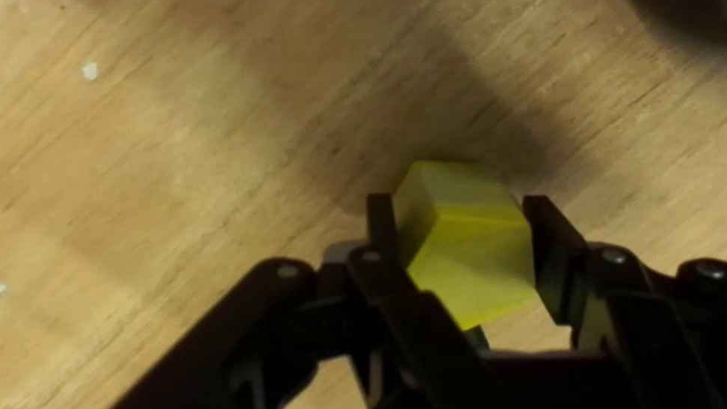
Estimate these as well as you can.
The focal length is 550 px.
[INFO] pixel column 635, row 52 camera depth: 16.8 cm
[INFO] estimated depth of pixel column 347, row 246: 16.2 cm
[INFO] pixel column 604, row 12 z-depth: 16.1 cm
[INFO] sensor-to-pixel column 424, row 380 distance: 8.0 cm
[INFO] pixel column 549, row 87 to pixel column 347, row 246 straight line: 8.1 cm
[INFO] pixel column 549, row 87 distance from viewpoint: 17.1 cm
